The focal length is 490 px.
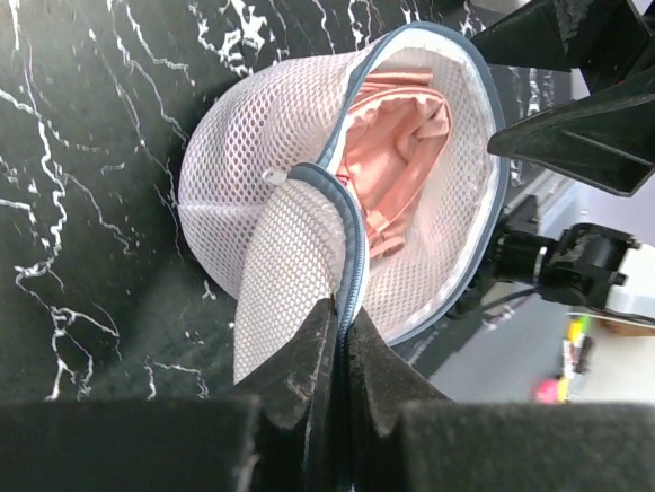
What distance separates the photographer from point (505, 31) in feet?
0.945

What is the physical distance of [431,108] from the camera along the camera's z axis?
0.276m

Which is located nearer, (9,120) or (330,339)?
(330,339)

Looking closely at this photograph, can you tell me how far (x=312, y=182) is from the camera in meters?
0.180

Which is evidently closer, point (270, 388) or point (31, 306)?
point (270, 388)

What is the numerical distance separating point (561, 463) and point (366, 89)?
24.3cm

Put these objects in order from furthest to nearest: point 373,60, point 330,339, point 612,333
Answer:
point 612,333 → point 373,60 → point 330,339

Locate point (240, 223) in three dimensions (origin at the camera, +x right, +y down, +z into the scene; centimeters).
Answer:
(-4.3, -1.1, 24.4)

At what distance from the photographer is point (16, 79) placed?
0.769 ft

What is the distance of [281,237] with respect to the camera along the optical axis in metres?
0.181

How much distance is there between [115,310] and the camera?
0.292m

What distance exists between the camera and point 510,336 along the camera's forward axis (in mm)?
699

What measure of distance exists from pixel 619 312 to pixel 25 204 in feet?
1.713

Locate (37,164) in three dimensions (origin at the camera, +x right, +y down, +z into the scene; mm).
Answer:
(-145, -41, 248)

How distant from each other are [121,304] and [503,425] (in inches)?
11.61

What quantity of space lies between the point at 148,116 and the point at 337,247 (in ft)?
0.571

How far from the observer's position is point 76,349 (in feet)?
0.922

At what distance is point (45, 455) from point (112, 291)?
0.278 m

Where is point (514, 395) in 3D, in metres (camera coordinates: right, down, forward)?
(0.299, 0.239, 0.765)

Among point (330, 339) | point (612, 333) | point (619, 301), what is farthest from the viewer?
point (612, 333)

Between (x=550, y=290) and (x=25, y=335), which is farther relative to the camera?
(x=550, y=290)

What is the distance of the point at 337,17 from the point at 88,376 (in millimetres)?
293

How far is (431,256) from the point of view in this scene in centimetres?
29.0
